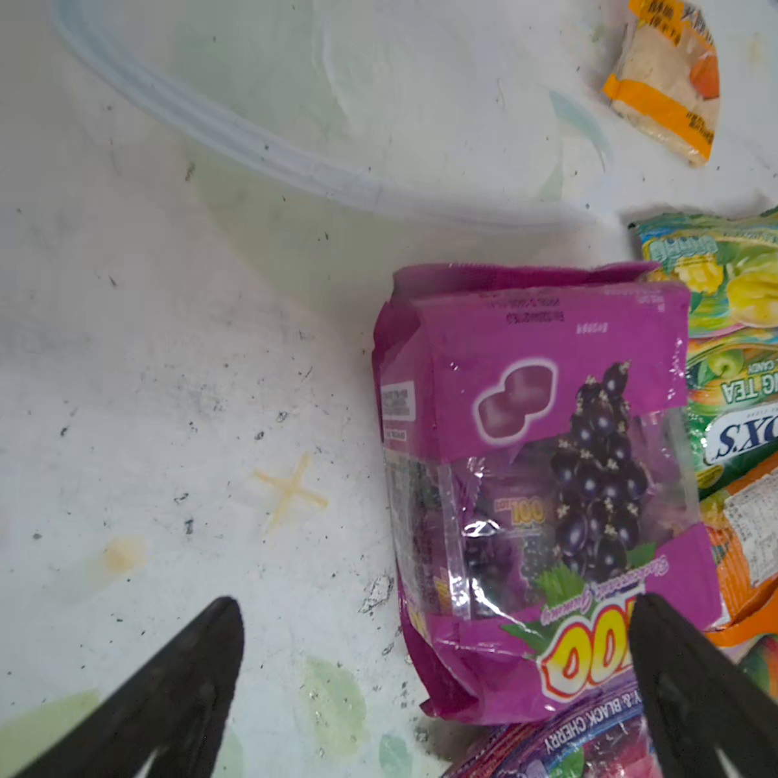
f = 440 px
Q: Which way should the wrist shift in the image, left or right, to go from hovering above the green packet seen at <738, 260> to hovering above the magenta snack packet seen at <531, 371>?
A: left
Q: Measuring sideways from the magenta snack packet seen at <531, 371>, which edge of the frame, left or right, could a ruler reach only in the longest distance?
A: left
Q: If a photographer sorted just the magenta snack packet seen at <531, 371> and the green packet seen at <738, 260> into near and far layers, would the green packet seen at <738, 260> go in the foreground or the background?
A: the background
